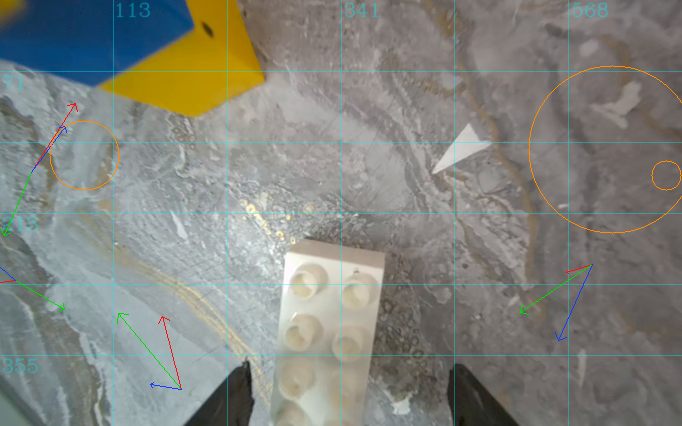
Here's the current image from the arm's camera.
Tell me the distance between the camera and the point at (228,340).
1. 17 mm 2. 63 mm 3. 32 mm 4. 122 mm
4. 122 mm

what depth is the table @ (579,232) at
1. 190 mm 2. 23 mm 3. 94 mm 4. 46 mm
3. 94 mm

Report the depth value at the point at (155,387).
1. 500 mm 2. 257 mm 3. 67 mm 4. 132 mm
4. 132 mm

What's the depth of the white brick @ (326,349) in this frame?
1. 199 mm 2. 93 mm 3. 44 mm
2. 93 mm

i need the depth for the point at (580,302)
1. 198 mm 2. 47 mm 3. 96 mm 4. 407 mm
3. 96 mm

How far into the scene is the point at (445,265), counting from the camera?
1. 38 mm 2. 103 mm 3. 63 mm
2. 103 mm

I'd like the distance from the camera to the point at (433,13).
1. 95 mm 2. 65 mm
1. 95 mm

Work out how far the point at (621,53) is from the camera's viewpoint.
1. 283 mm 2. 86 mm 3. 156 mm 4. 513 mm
2. 86 mm

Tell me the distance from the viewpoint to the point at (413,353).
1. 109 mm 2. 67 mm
1. 109 mm

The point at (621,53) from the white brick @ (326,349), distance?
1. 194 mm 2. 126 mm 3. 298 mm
2. 126 mm

